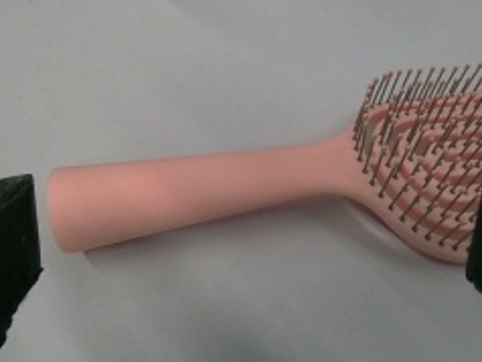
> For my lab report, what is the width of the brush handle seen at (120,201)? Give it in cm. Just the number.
2.3
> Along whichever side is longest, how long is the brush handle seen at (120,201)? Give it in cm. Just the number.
10.1
